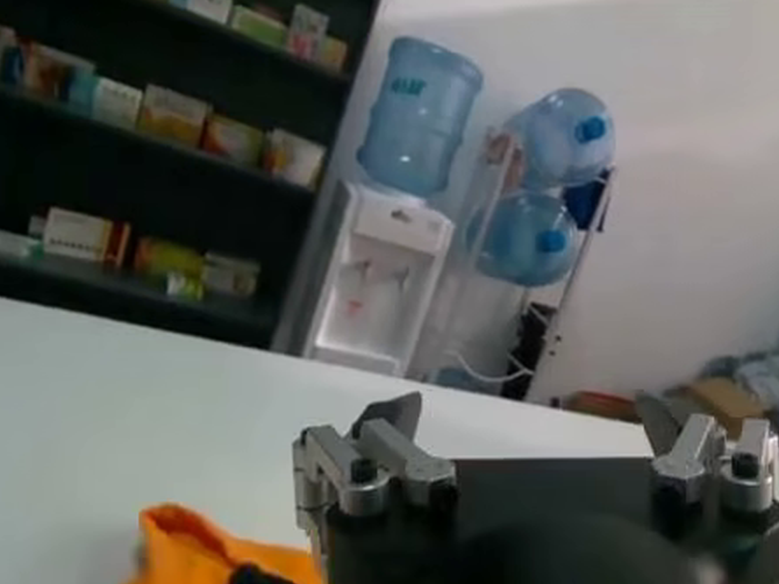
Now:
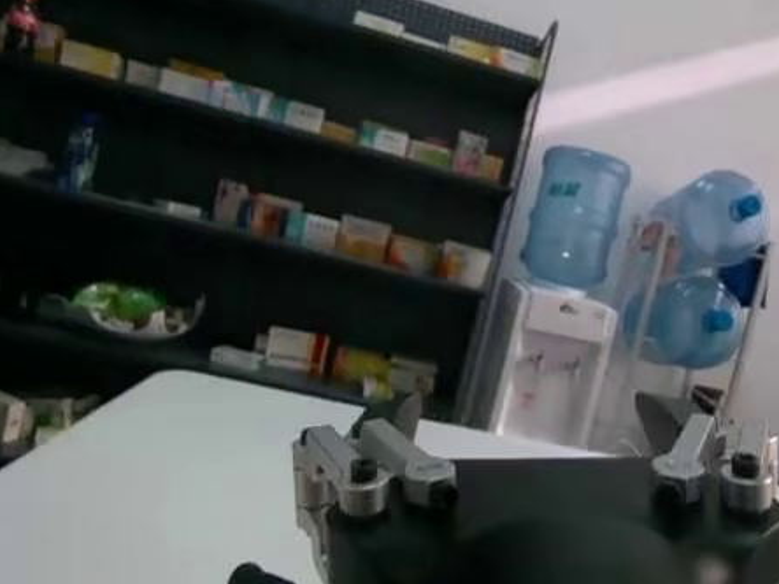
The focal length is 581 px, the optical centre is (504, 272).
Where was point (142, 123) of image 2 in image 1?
out of view
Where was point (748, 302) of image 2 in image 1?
[585, 225]
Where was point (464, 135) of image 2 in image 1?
[300, 10]
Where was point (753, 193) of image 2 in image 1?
[601, 116]
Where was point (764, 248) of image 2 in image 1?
[607, 172]
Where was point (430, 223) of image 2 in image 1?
[258, 108]
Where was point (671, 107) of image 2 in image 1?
[535, 14]
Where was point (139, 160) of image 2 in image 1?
out of view
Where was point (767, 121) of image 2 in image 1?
[629, 44]
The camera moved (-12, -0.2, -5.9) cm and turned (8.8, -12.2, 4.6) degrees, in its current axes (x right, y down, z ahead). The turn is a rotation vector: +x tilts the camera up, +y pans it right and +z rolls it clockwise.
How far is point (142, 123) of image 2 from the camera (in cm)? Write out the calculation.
Same point in image 1: out of view, so can't triangulate
Depth: about 171.5 cm
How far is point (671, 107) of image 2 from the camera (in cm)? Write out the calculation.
Same point in image 1: (535, 14)
Lens distortion: small
Corrected for the turn = (535, 14) rotated by (-8.8, 12.2, -4.6) degrees = (640, 102)
Disparity in x = 640 - 671 = -31 px
Pixels from centre = 640 - 504 = 136 px
Depth = (focal length * move right - pixels from centre * move ahead) / disparity = (581 * (-12) - 136 * (-5.9)) / (-31) = (-6972 - (-802.4)) / (-31) = -6169.6 / (-31) = 199.0 cm
